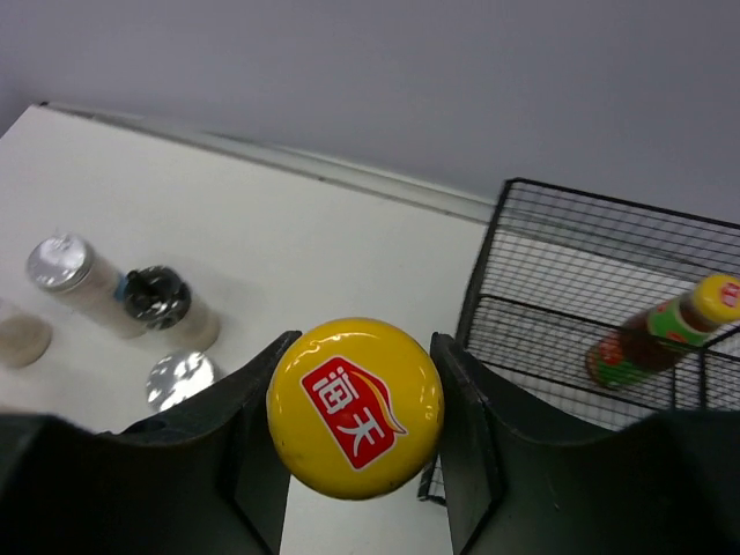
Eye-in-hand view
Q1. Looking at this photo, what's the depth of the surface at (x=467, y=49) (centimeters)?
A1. 43.3 cm

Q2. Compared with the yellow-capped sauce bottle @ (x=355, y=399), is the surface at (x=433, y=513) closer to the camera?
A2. no

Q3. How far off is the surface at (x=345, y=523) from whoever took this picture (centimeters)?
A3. 44.9 cm

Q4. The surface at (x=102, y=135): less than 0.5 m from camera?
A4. no

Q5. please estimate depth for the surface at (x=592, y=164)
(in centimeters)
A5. 50.8 cm

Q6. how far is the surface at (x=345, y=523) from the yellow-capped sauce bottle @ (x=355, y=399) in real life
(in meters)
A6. 0.422 m

